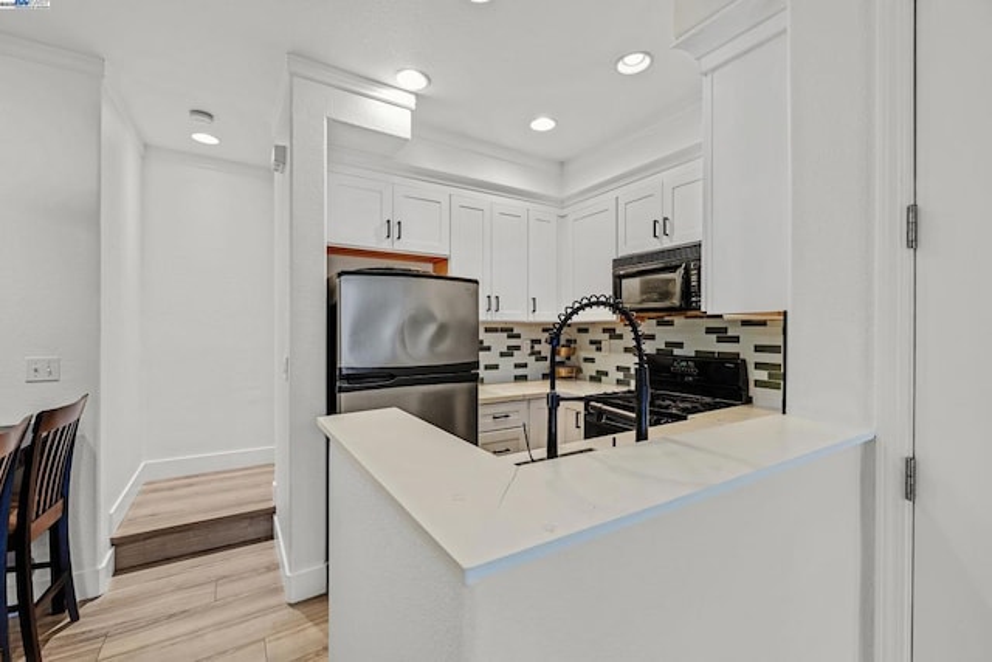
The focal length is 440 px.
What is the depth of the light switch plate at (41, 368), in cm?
202.3
